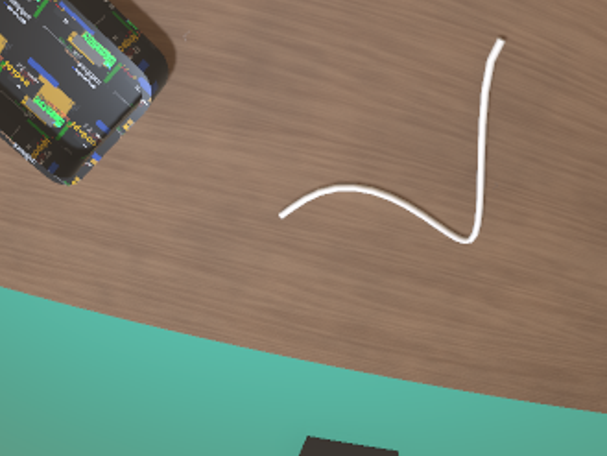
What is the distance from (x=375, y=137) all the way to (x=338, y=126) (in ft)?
0.070

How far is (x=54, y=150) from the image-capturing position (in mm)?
318

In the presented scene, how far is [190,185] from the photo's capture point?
33.7 centimetres

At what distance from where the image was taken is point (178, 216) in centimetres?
35.5

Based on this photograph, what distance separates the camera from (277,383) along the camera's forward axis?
6.610ft

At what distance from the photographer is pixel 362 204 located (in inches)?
13.04

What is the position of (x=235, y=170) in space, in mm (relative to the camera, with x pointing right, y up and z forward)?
(-41, 34, 326)

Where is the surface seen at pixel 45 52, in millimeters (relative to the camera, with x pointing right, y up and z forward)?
(-149, 101, 283)

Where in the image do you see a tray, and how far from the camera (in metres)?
(45, 58), 0.285 metres

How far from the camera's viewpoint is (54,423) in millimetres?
2520

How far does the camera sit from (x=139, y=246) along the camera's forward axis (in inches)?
14.81

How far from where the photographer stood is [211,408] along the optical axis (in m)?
2.199
